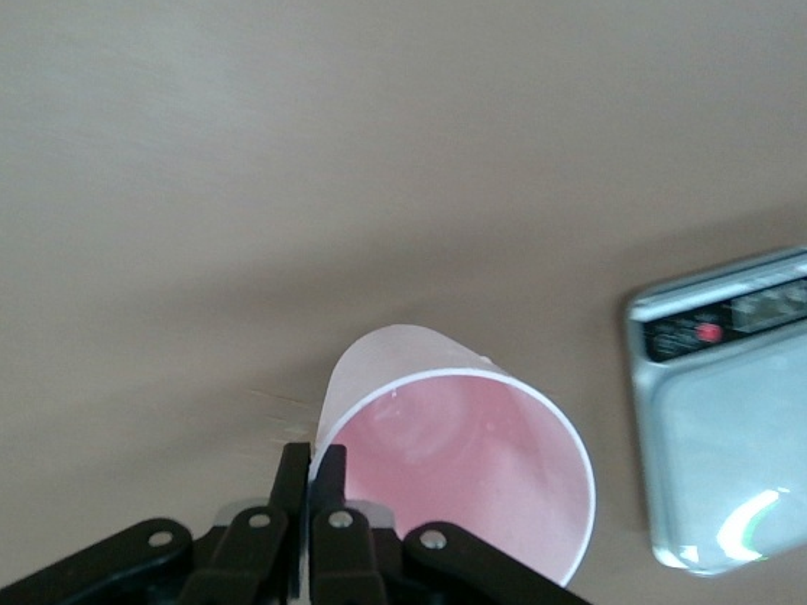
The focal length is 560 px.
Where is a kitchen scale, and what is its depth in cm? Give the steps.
Pixel: (718, 336)
Edges: (716, 269), (716, 573)
Size in the image = 573 - 269 = 304 px
Physical size: about 20.8 cm
Depth = focal length * physical size / size in the image = 560 * 20.8 / 304 = 38.3 cm
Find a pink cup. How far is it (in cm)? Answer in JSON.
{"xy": [451, 440], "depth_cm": 21.5}
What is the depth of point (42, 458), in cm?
32.0
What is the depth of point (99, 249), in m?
0.31
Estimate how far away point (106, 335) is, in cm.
31.5
